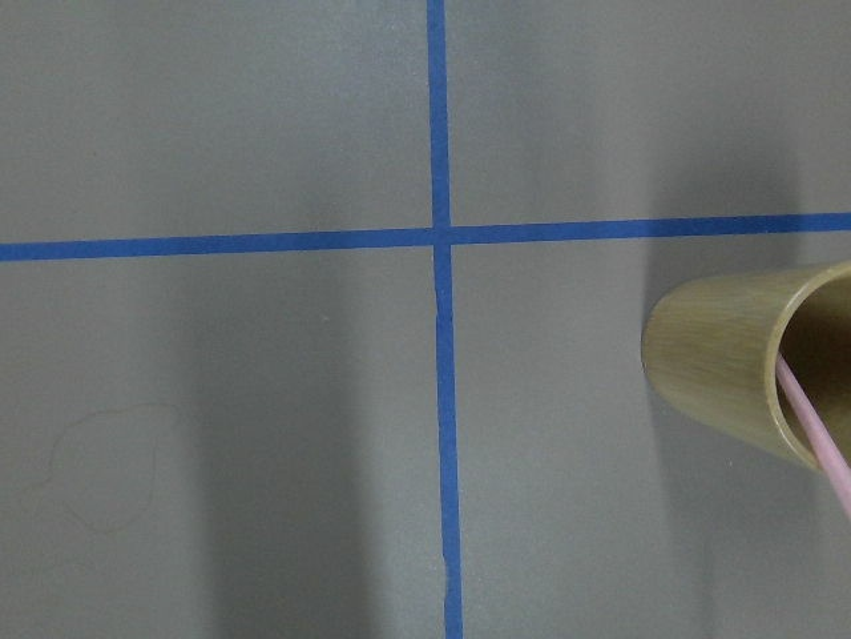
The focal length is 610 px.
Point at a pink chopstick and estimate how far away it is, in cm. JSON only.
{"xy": [829, 455], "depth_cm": 21.2}
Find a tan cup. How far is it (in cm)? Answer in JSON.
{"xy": [716, 333], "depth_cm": 25.9}
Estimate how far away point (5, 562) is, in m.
0.35
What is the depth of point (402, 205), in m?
0.34
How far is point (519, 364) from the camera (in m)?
0.34
